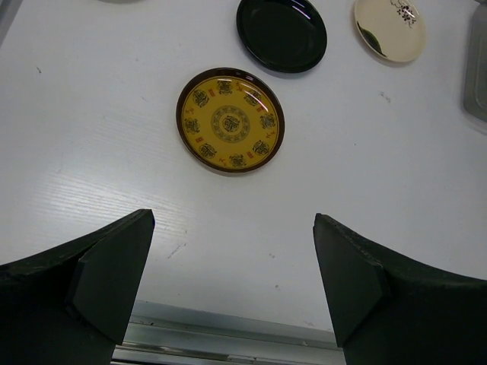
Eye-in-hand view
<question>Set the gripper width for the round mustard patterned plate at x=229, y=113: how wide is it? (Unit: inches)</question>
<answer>The true width of the round mustard patterned plate at x=229, y=113 is 5.9 inches.</answer>
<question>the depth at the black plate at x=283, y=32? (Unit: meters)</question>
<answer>The distance from the camera to the black plate at x=283, y=32 is 0.467 meters.</answer>
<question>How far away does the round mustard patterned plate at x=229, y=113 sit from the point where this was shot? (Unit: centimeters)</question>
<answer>From the lens, the round mustard patterned plate at x=229, y=113 is about 41.7 centimeters away.</answer>
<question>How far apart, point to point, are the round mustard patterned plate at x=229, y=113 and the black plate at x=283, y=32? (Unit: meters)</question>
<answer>The actual distance between the round mustard patterned plate at x=229, y=113 and the black plate at x=283, y=32 is close to 0.170 meters.</answer>
